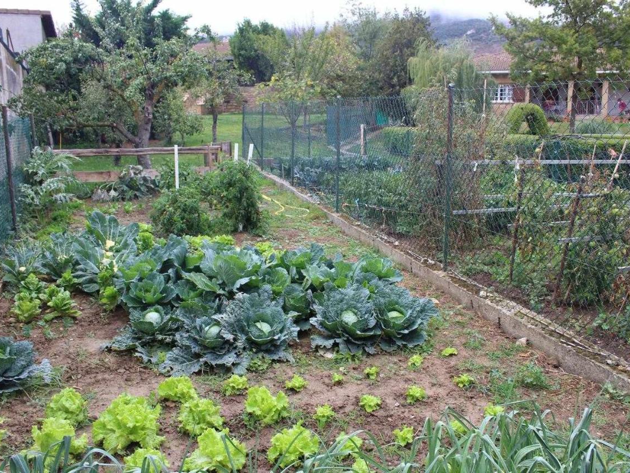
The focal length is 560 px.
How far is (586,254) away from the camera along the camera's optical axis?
4.43m

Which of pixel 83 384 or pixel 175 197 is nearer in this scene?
pixel 83 384

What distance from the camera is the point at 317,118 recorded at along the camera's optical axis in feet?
36.3

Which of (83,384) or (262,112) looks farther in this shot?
(262,112)

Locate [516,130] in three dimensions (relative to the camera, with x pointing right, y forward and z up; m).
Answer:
(2.12, 5.90, 1.12)

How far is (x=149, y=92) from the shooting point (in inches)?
583

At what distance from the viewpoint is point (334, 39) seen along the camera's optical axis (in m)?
31.8

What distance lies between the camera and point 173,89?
51.3 ft

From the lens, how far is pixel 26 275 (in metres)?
5.47

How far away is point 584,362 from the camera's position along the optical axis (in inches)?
149

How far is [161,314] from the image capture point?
173 inches

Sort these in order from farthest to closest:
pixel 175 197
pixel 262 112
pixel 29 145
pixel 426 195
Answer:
1. pixel 262 112
2. pixel 29 145
3. pixel 175 197
4. pixel 426 195

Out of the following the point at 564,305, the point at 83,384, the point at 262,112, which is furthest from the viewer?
the point at 262,112

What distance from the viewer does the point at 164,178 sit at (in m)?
10.2

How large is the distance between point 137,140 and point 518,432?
14790 millimetres

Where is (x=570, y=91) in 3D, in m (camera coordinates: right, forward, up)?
(2.41, 5.27, 1.37)

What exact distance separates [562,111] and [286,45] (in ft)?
82.7

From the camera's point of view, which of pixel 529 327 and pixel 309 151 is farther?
pixel 309 151

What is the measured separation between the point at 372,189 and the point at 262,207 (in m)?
2.99

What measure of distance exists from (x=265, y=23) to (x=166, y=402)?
41.0m

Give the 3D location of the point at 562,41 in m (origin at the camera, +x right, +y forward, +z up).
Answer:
(10.60, 23.88, 8.32)

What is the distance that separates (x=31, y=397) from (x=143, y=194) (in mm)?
8107

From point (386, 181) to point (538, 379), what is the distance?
13.7 ft
